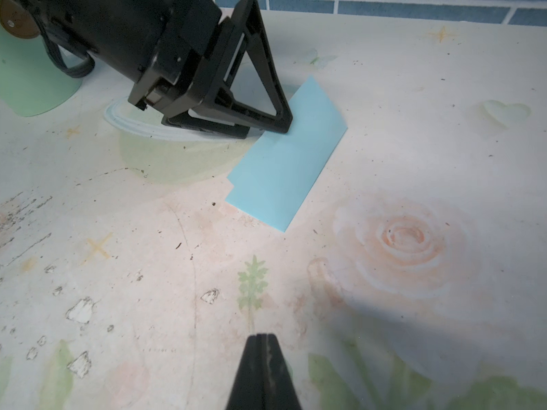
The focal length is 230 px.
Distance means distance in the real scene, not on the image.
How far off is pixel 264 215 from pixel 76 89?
369 mm

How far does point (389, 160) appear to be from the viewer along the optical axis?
0.209 metres

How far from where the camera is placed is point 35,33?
0.277 m

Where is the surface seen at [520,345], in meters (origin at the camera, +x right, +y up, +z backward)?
(0.135, -0.072, -0.135)

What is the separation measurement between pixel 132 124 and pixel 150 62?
172 mm

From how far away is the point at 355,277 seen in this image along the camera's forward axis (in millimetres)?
159

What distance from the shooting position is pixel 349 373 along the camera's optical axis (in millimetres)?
132

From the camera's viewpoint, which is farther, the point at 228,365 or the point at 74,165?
the point at 74,165

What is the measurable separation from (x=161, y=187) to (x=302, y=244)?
0.144 m

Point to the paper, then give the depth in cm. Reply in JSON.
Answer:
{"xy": [286, 166], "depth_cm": 19.9}

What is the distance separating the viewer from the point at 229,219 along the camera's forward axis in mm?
191

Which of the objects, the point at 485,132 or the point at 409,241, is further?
the point at 485,132

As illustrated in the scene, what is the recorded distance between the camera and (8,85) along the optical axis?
27.9 centimetres

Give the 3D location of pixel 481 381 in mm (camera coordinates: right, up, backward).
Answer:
(110, -87, -128)

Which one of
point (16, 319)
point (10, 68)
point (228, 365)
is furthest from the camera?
point (10, 68)

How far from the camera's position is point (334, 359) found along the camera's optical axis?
13.6cm

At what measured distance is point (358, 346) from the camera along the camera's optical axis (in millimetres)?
139

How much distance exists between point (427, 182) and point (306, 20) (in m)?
0.301
